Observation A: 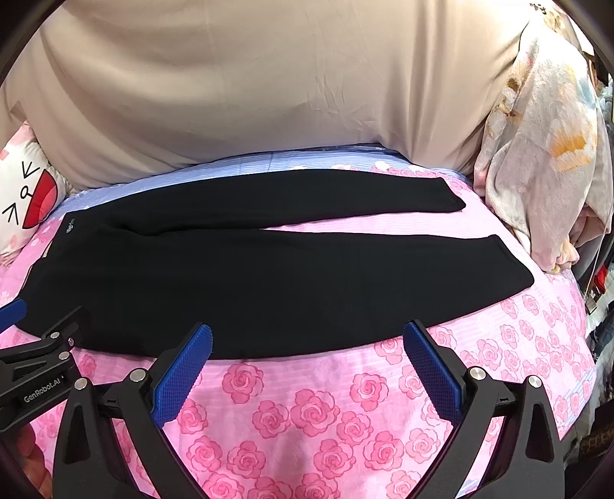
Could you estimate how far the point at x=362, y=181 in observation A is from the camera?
17 inches
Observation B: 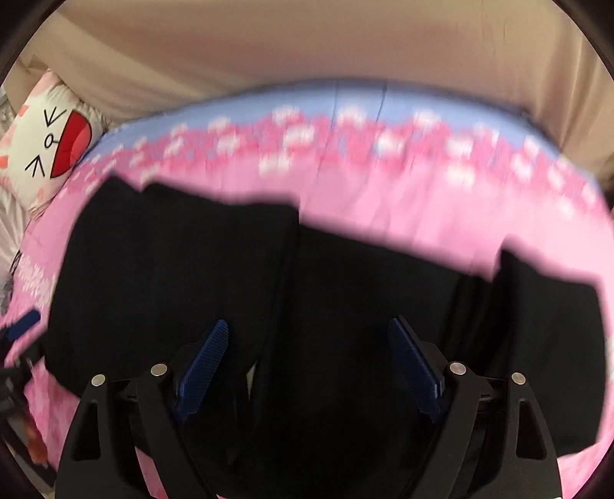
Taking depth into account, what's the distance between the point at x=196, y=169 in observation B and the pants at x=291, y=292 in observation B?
8 inches
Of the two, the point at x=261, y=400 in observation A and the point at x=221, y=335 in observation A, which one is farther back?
the point at x=221, y=335 in observation A
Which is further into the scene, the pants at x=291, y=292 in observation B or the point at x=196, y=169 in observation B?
the point at x=196, y=169 in observation B
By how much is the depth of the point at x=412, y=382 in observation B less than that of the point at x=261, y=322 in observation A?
5 inches
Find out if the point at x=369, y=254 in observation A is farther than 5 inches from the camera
yes
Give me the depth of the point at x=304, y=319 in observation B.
5 inches
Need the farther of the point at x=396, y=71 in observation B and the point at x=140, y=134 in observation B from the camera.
the point at x=140, y=134 in observation B
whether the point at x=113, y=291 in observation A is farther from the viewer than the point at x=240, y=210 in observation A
no
